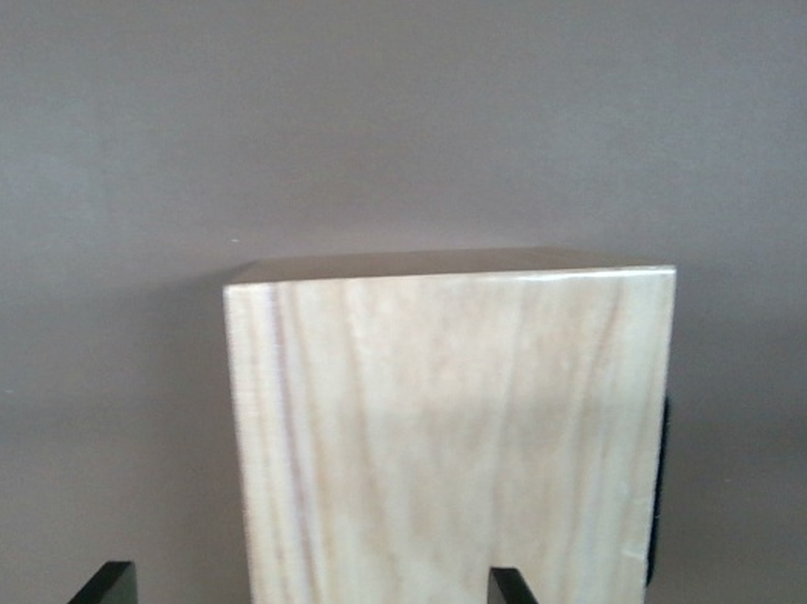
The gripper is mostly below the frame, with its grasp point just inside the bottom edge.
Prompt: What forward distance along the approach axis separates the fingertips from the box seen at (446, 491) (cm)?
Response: 20.4 cm

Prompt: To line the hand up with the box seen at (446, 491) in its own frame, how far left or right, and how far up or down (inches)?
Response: 2.7 in to the right, 1.1 in down

